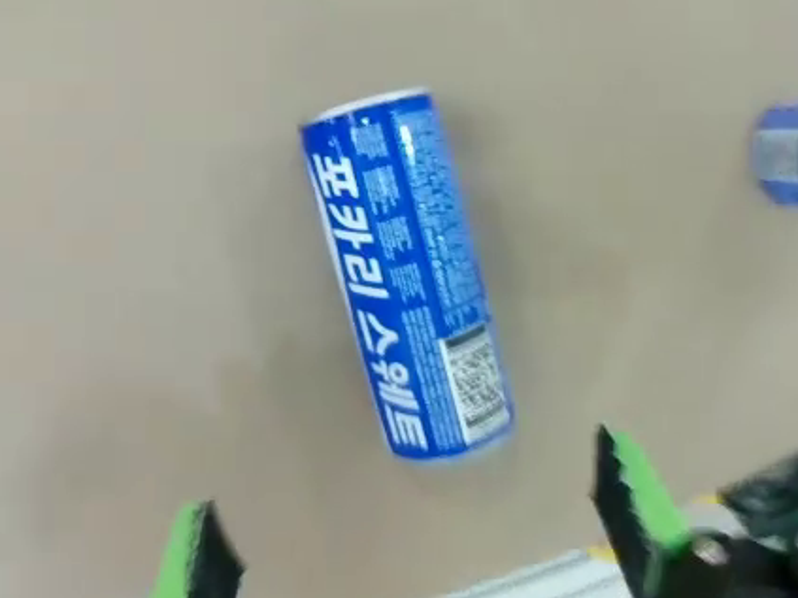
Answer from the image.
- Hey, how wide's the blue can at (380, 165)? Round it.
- ~5 cm
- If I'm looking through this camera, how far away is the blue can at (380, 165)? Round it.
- ~23 cm
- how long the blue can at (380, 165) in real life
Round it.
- ~13 cm
